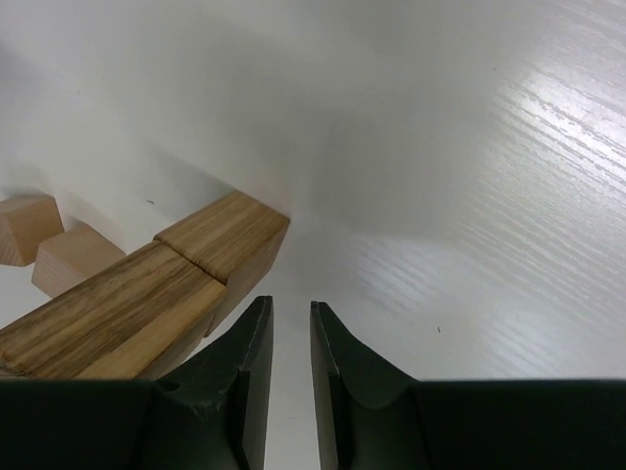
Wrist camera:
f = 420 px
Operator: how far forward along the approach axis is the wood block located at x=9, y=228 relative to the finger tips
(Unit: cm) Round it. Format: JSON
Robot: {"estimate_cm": 7}
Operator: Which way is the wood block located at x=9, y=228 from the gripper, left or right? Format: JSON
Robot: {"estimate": "left"}
